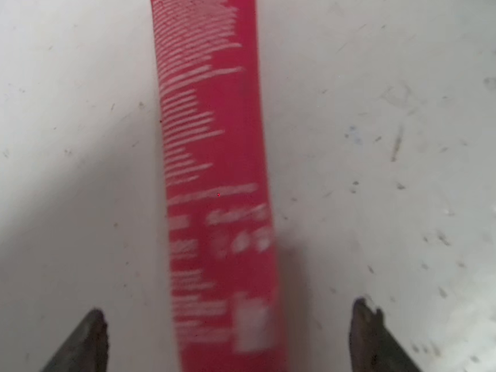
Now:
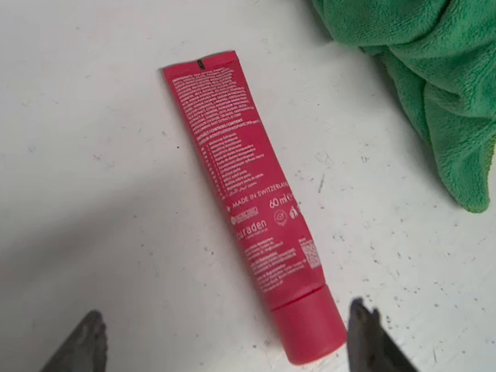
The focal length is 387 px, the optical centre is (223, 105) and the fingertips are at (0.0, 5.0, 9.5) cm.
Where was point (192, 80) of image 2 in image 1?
[173, 0]
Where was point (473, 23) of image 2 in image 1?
out of view
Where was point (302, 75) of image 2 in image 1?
out of view
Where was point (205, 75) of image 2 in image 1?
out of view
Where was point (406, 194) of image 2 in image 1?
out of view
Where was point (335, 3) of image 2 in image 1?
out of view
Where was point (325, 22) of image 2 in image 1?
out of view
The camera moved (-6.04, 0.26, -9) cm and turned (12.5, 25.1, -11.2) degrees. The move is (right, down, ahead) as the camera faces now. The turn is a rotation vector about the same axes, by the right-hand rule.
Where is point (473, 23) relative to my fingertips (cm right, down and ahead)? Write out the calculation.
Same point in image 1: out of view, so can't triangulate
Depth ~ 17.5 cm
Right of the camera ~ 11.3 cm
Down from the camera ~ -3.5 cm
From the fingertips = (right, down, depth) - fingertips = (11.3, -3.5, 17.5) - (0.0, 5.0, 9.5) = (11.3, -8.5, 8.0) cm
Would the fingertips close on that exact spot? no
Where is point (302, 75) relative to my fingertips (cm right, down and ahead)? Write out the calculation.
Same point in image 1: out of view, so can't triangulate
Depth ~ 23.8 cm
Right of the camera = (x - centre x) * depth / focal length = (302 - 223) * 23.8 / 387 = 4.9 cm
Down from the camera = (y - centre y) * depth / focal length = (75 - 105) * 23.8 / 387 = -1.8 cm
From the fingertips = (right, down, depth) - fingertips = (4.9, -1.8, 23.8) - (0.0, 5.0, 9.5) = (4.9, -6.8, 14.3) cm
Would the fingertips close on that exact spot? no
